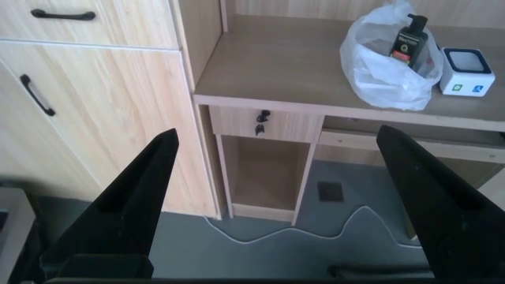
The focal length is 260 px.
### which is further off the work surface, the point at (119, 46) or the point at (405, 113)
point at (119, 46)

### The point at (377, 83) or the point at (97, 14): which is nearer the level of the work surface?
point at (377, 83)

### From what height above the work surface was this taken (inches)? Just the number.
16.2

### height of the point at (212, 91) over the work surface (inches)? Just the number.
0.0

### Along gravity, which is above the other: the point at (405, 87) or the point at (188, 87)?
point at (405, 87)

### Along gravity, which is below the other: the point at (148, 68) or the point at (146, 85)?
point at (146, 85)

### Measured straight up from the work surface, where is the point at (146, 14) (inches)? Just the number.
7.2

